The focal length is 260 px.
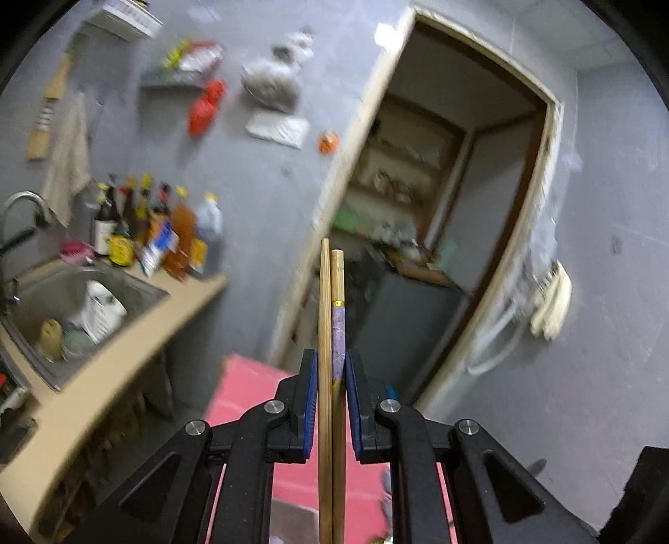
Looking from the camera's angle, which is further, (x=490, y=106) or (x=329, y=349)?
(x=490, y=106)

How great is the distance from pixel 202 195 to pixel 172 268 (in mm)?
255

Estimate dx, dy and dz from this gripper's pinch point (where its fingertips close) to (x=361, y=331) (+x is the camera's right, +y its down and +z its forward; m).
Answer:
(0.157, 0.166, 1.160)

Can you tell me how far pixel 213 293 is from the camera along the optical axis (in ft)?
2.291

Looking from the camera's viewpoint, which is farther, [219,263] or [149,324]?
[219,263]

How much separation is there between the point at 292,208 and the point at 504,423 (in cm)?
104.1

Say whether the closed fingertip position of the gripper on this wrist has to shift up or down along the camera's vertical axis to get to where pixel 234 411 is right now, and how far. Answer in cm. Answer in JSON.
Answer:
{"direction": "down", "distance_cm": 15.4}

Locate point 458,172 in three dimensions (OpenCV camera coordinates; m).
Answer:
(1.009, -0.941, 1.694)

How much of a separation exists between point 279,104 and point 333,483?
807 mm

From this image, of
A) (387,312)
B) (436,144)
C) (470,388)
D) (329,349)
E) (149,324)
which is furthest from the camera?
(436,144)

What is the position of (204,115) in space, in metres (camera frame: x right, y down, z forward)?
(-0.372, -0.519, 0.559)

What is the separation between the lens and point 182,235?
24.80 inches

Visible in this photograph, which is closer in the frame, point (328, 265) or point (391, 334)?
point (328, 265)

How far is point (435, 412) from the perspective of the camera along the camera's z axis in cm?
102.8

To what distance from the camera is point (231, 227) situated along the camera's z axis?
2.484 feet

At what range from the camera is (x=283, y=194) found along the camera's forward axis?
28.59 inches

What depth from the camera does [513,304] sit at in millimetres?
765

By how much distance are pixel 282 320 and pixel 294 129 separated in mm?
625

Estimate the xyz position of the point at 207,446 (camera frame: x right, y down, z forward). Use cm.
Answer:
(-3.8, 4.8, 6.2)

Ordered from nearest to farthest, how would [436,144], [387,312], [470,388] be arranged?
1. [470,388]
2. [387,312]
3. [436,144]

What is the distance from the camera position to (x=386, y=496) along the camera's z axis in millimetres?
311

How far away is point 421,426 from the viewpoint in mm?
69

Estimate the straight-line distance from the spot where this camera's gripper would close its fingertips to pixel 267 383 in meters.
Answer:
0.360

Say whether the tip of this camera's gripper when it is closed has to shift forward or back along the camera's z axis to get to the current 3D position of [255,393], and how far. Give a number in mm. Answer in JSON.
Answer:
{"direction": "forward", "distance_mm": 279}

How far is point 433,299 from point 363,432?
4.214ft

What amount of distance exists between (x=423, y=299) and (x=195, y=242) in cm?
105.4

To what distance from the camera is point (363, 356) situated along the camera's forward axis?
1.349 metres
